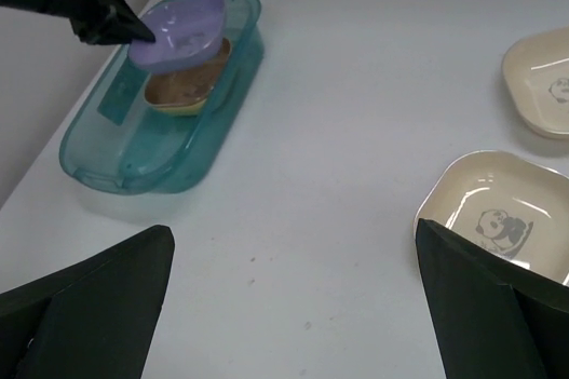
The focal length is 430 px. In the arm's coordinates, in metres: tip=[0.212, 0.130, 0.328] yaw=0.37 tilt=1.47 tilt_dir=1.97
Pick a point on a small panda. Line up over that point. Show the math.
Small panda: pixel (506, 231)
Spot straight below the gripper: (420, 373)
Offset right in the picture ≈ 0.105 m
Offset up in the picture ≈ 0.123 m
Picture right, in the arm's axes = (cos(yaw), sin(yaw)) = (cos(0.37), sin(0.37)) = (0.932, 0.362)
Picture up, in the arm's axes = (-sin(yaw), cos(yaw)) = (-0.362, 0.932)
Move = offset right × picture right + offset up × picture up = 0.105 × (0.932, 0.362) + 0.123 × (-0.362, 0.932) = (0.053, 0.153) m
Target = tip + move = (0.212, 0.130) + (0.053, 0.153) = (0.265, 0.283) m
Distance to move = √(0.053² + 0.153²) = 0.162 m
Lined up before the move (within 0.02 m)? 0.162 ≥ 0.02, so no
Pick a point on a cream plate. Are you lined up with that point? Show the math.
Cream plate: pixel (524, 212)
Spot straight below the gripper: (420, 373)
Offset right in the picture ≈ 0.126 m
Offset up in the picture ≈ 0.141 m
Picture right, in the arm's axes = (cos(yaw), sin(yaw)) = (cos(0.37), sin(0.37)) = (0.932, 0.362)
Picture up, in the arm's axes = (-sin(yaw), cos(yaw)) = (-0.362, 0.932)
Move = offset right × picture right + offset up × picture up = 0.126 × (0.932, 0.362) + 0.141 × (-0.362, 0.932) = (0.066, 0.177) m
Target = tip + move = (0.212, 0.130) + (0.066, 0.177) = (0.278, 0.307) m
Distance to move = √(0.066² + 0.177²) = 0.189 m
Lined up (within 0.02 m)? 0.189 ≥ 0.02, so no
